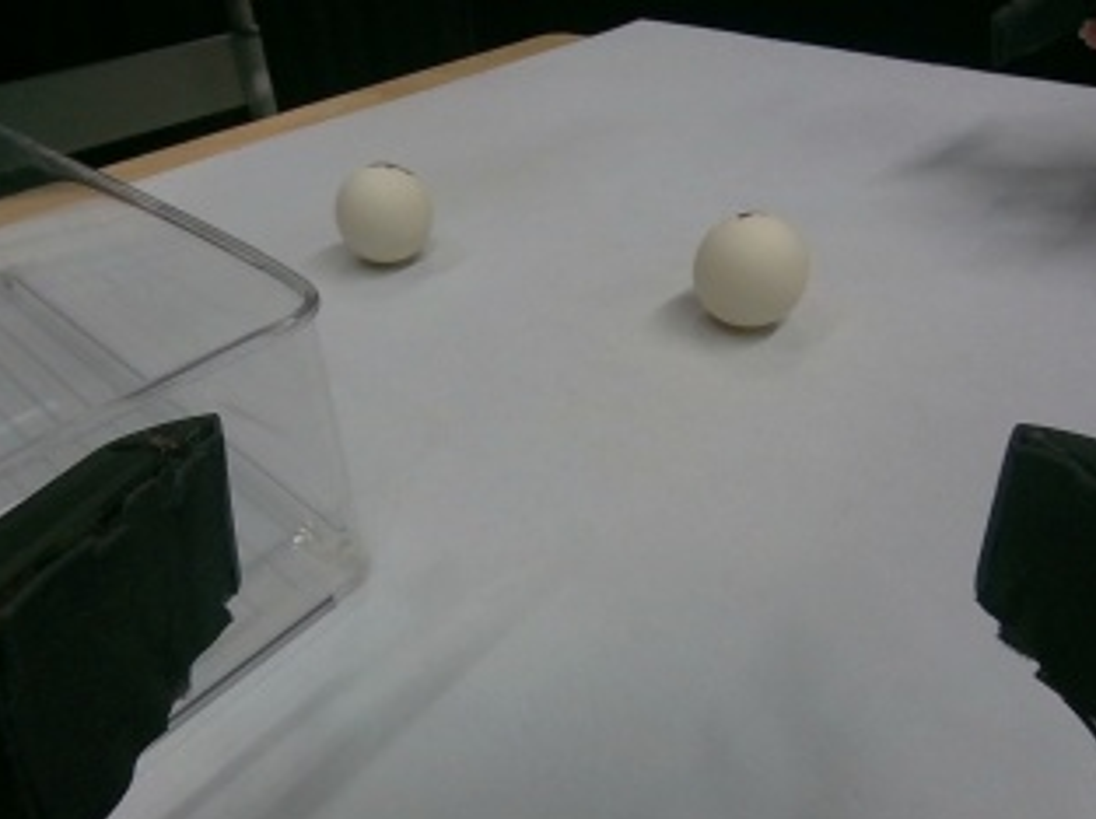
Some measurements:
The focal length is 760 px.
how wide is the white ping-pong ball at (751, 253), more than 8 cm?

No

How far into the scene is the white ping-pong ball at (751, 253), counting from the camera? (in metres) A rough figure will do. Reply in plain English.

From the viewpoint of this photo, the white ping-pong ball at (751, 253) is 0.25 m away.

